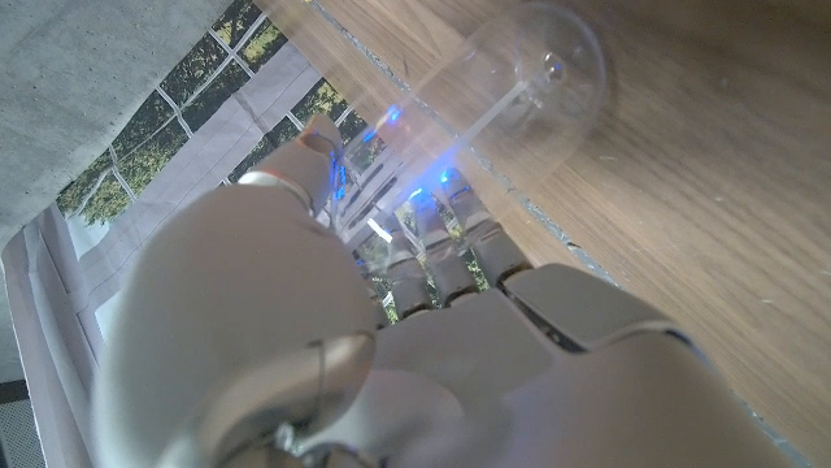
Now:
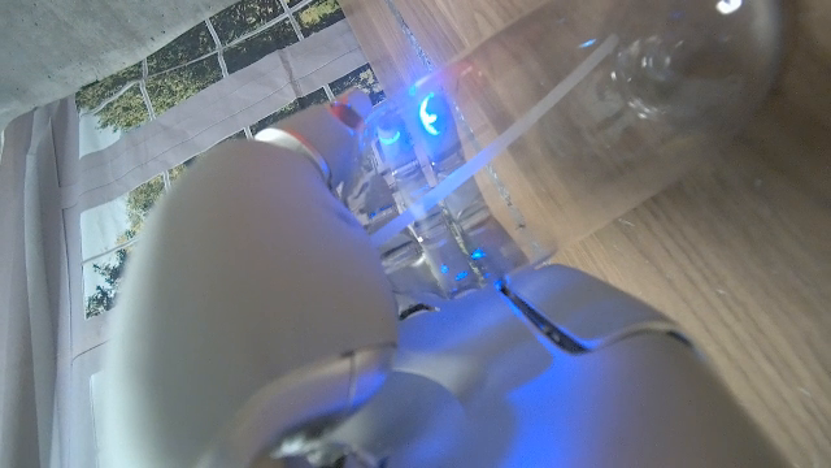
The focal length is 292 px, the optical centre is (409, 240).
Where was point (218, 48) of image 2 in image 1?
[176, 111]
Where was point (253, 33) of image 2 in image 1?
[205, 85]
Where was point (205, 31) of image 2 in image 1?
[159, 99]
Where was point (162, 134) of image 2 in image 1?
[148, 212]
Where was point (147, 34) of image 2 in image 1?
[106, 121]
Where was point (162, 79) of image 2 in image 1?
[133, 159]
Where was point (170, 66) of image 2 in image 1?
[136, 144]
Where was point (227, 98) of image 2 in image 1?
[199, 156]
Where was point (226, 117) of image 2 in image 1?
[203, 175]
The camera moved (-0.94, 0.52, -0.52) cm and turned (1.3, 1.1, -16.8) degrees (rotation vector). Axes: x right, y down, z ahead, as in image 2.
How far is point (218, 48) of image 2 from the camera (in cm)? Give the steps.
Same point in image 1: (176, 111)
Lens distortion: small, but non-square pixels can throw off triangulation
Depth ≈ 76.6 cm
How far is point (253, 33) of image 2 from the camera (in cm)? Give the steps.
Same point in image 1: (205, 85)
Lens distortion: small, but non-square pixels can throw off triangulation
Depth ≈ 77.0 cm
